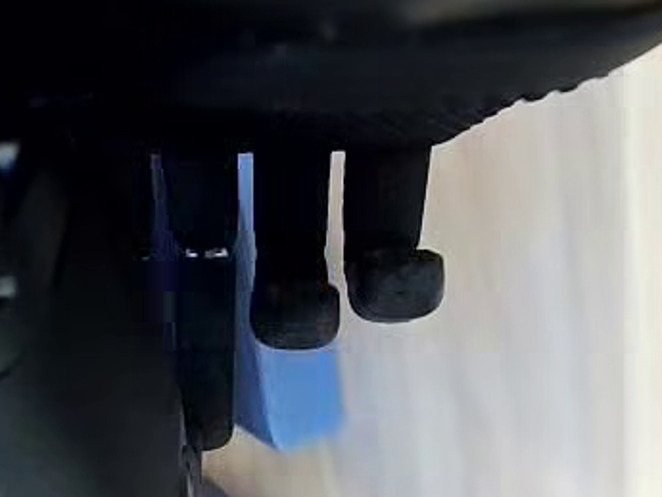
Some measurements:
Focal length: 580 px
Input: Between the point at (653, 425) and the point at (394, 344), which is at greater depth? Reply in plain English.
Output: Farther: the point at (394, 344)
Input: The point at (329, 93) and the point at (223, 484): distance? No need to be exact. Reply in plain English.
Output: It comes to 360 mm.
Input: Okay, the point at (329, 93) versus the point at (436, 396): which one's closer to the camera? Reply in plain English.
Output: Looks like the point at (329, 93).
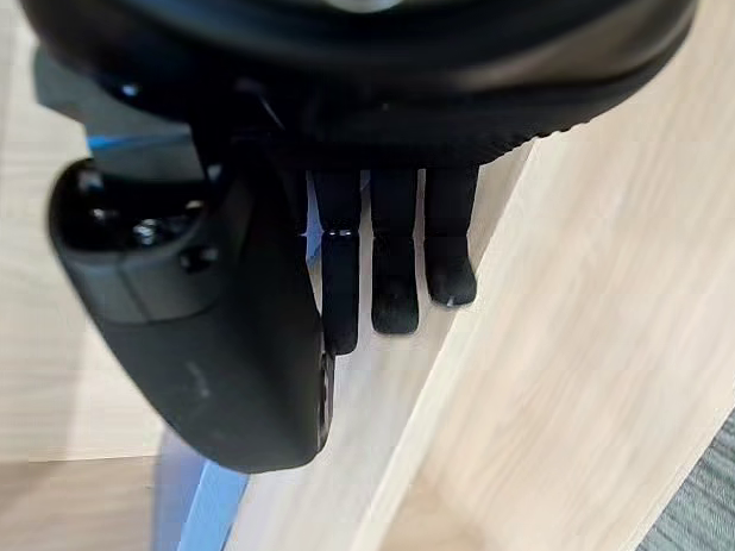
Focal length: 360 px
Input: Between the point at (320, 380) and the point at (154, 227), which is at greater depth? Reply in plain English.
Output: Farther: the point at (320, 380)
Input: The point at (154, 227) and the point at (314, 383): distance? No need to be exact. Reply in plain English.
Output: It comes to 53 mm.
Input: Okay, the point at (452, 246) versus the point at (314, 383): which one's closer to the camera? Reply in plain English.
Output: Looks like the point at (314, 383).
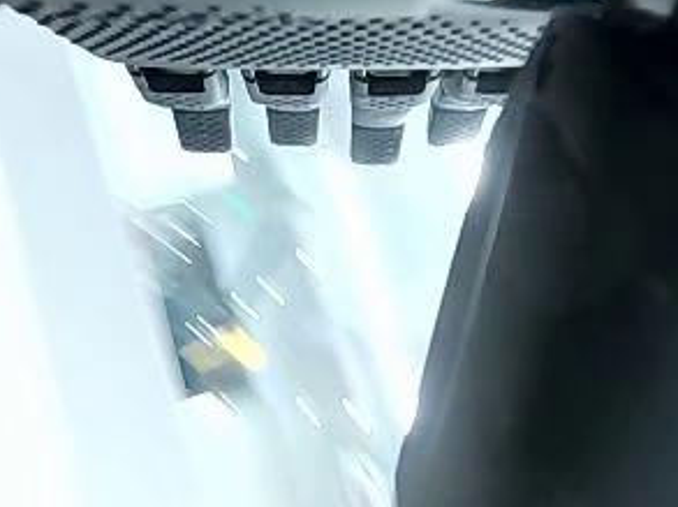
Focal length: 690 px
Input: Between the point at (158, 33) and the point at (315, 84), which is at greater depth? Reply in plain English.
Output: Farther: the point at (315, 84)
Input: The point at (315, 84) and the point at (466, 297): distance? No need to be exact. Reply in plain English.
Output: It comes to 87 mm.
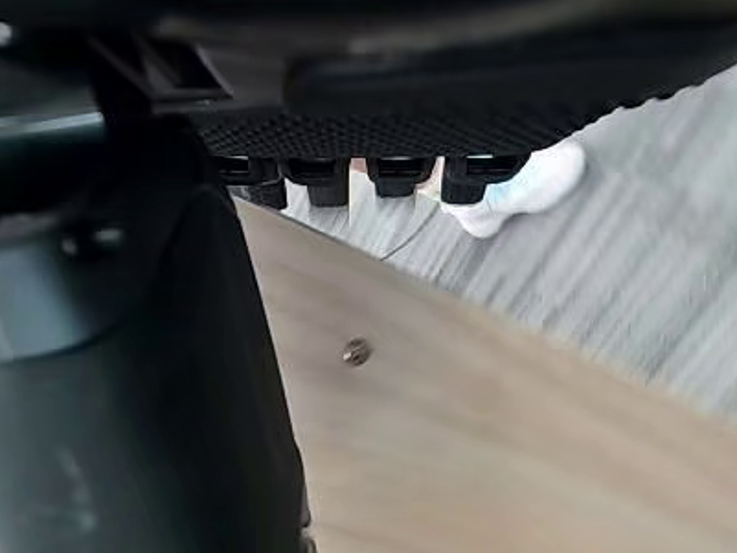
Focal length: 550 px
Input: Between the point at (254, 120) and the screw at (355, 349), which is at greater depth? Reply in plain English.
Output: Farther: the screw at (355, 349)
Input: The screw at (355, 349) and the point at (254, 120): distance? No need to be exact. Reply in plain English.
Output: It comes to 127 mm.
